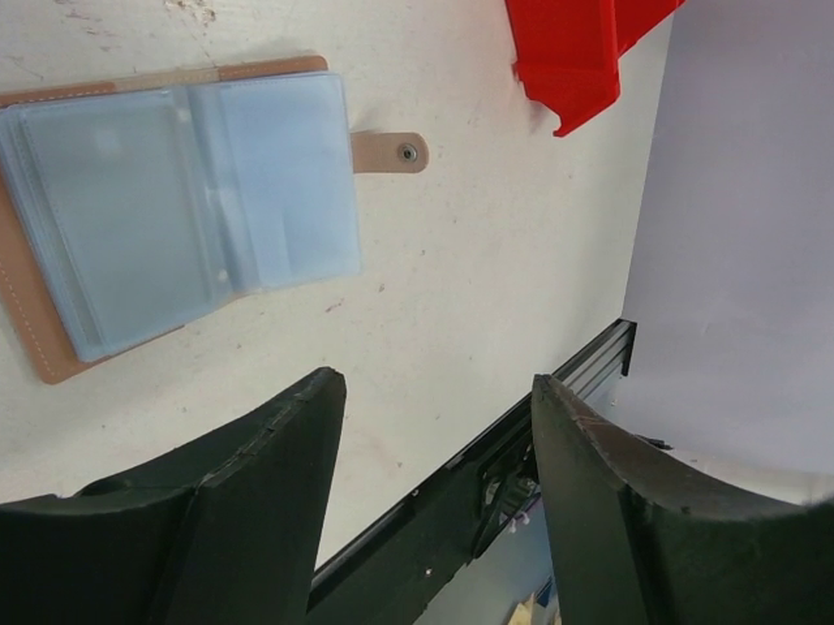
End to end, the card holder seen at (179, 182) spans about 13.3 cm.
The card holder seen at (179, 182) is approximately 9.4 cm in width.
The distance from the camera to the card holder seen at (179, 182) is 23.2 cm.
